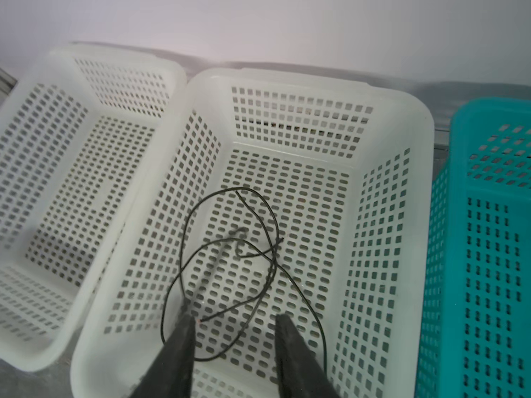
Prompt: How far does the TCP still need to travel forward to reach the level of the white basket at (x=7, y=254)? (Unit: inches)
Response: Around 9.0 in forward.

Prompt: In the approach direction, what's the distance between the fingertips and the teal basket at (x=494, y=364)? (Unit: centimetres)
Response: 7.6 cm along the approach axis.

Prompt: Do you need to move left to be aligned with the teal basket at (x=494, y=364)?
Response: nope

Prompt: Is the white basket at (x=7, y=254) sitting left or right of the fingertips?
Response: I'd say left.

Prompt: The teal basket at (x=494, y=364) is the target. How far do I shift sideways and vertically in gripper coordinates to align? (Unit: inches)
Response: In gripper coordinates, pointing the fingers straight at the teal basket at (x=494, y=364) calls for a shift of 10.3 in right and 6.5 in down.

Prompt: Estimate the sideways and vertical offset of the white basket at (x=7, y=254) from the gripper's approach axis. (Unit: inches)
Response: It's 13.6 in left and 6.2 in down in the gripper's frame.

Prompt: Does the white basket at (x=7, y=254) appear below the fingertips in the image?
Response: Nope.

